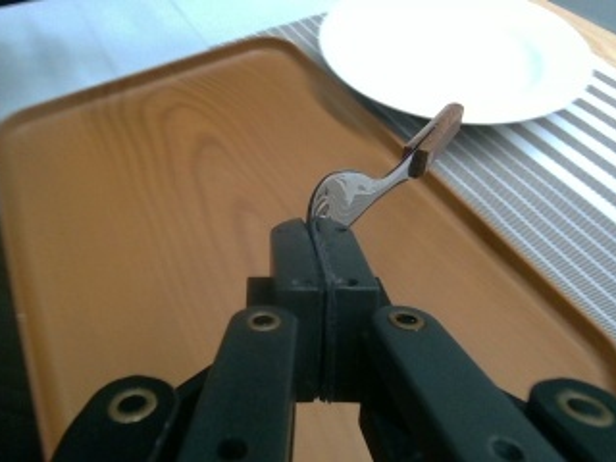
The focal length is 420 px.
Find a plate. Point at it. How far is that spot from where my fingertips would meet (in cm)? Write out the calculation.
Where the fingertips would meet: pixel (303, 255), depth ≈ 11.2 cm
Plate: pixel (459, 58), depth ≈ 36.6 cm
Forward = object depth - fingertip depth = 36.6 - 11.2 = 25.4 cm
Right of the fingertips ≈ 15.7 cm
Down from the fingertips ≈ -15.8 cm
Total distance = √(forward² + right² + down²) = √(25.4² + 15.7² + (-15.8)²) = 33.8 cm
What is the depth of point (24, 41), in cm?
41.6
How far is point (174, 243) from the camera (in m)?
0.264
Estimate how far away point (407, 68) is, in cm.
35.8
